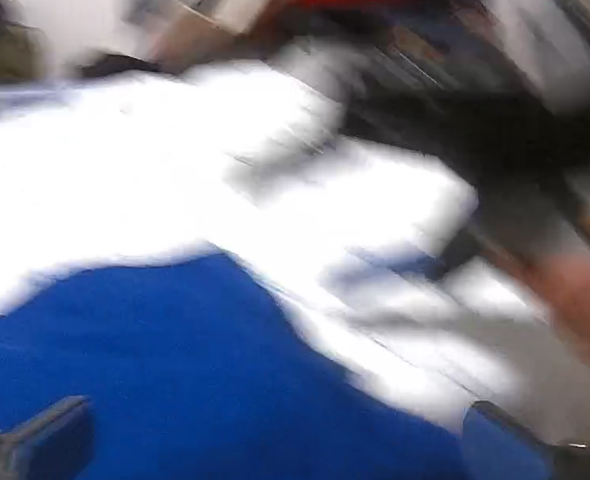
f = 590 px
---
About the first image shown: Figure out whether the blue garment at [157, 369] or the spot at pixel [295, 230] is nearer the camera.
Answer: the blue garment at [157, 369]
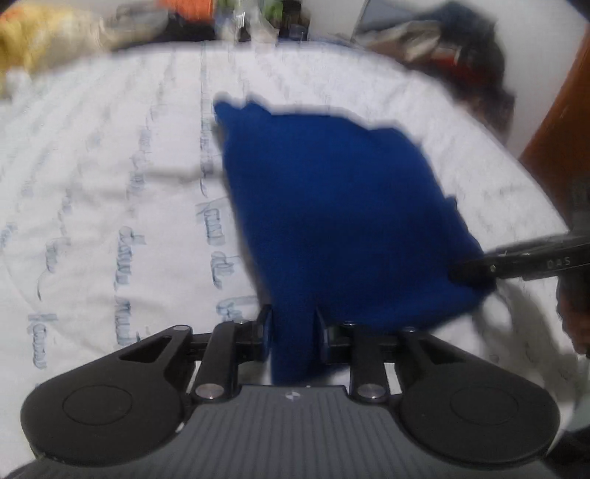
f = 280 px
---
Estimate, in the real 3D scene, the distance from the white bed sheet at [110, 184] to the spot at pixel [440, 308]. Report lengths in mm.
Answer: 276 millimetres
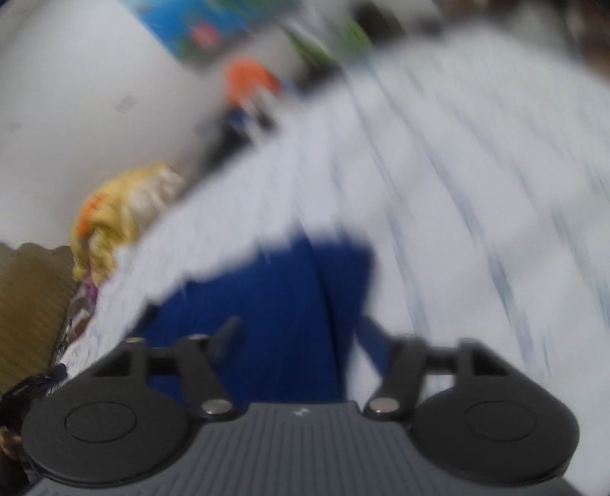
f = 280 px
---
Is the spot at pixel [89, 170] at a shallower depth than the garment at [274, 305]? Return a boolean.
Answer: false
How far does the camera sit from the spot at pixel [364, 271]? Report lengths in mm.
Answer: 249 millimetres
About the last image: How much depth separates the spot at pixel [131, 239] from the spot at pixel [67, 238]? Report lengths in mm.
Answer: 979 millimetres
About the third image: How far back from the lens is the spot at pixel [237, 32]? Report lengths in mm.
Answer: 1717 millimetres
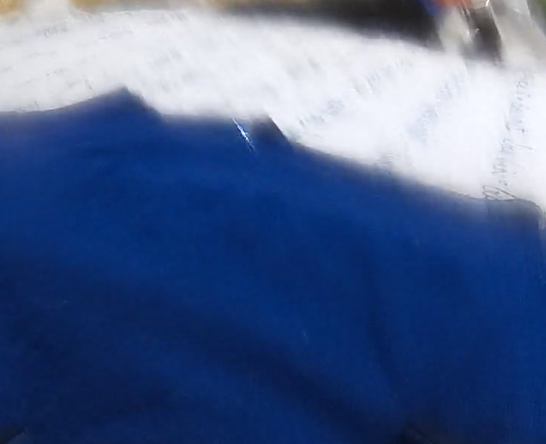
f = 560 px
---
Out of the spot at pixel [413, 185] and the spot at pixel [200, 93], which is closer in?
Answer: the spot at pixel [413, 185]
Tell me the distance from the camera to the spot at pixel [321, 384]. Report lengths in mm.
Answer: 162 millimetres
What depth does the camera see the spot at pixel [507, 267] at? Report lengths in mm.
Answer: 233 millimetres
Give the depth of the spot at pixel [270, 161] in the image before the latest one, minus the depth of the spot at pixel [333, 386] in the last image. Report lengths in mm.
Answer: 417 millimetres
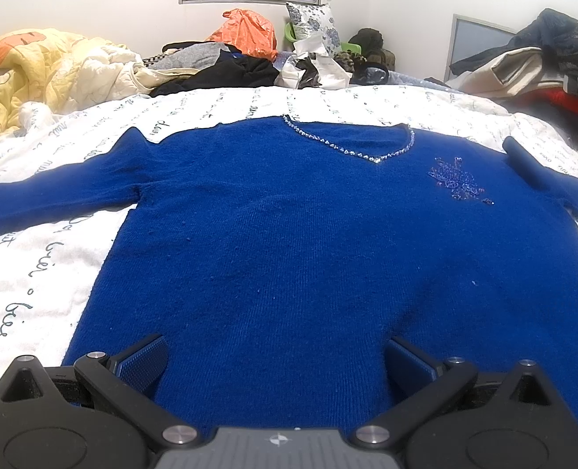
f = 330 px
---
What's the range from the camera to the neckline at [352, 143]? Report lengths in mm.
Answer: 374 millimetres
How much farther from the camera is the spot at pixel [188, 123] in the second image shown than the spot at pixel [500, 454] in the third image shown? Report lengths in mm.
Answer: 241 millimetres
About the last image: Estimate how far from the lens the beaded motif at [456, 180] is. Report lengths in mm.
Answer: 313 millimetres
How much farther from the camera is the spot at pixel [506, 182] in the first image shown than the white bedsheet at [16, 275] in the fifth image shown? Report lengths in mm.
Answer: 81 millimetres
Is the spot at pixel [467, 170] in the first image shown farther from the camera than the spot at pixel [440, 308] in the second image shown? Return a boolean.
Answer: true
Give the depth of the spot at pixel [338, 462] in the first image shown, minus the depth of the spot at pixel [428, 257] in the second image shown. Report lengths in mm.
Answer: 30 millimetres
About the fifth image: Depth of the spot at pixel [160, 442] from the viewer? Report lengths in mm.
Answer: 53 millimetres
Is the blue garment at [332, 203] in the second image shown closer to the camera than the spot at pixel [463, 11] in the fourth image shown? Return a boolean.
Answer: true
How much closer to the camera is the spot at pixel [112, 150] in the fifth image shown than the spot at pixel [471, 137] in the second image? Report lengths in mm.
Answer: 205 millimetres
